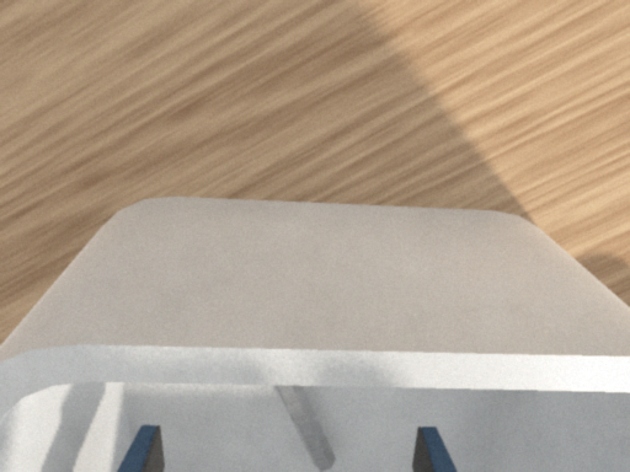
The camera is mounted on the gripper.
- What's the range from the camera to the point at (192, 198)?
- Roughly 13.6cm
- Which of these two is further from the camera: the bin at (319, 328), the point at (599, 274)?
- The point at (599, 274)
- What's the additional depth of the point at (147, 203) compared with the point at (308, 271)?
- Roughly 3.1cm
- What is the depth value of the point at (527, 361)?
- Roughly 8.2cm
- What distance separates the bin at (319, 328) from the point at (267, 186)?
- Roughly 6.2cm
